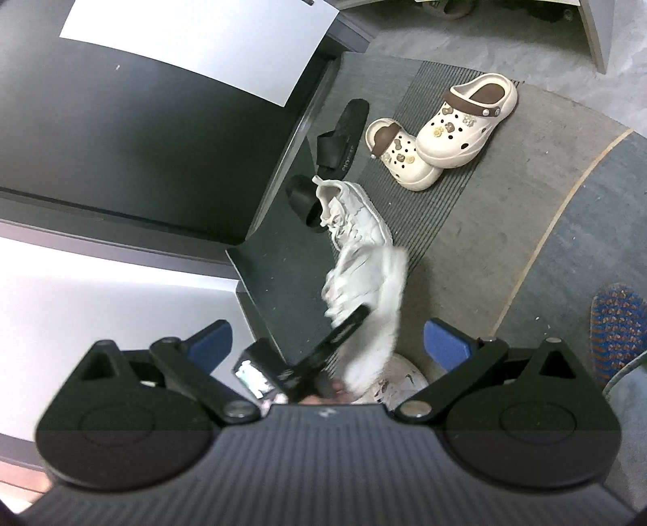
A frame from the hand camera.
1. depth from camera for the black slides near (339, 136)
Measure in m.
About 0.841 metres.
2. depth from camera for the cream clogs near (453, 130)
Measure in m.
About 0.486 metres.
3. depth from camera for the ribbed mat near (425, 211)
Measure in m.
About 0.634 metres.
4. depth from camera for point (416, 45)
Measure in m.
About 0.708 metres.
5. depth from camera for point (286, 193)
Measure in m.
About 1.008 metres.
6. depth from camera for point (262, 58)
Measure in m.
About 0.758 metres.
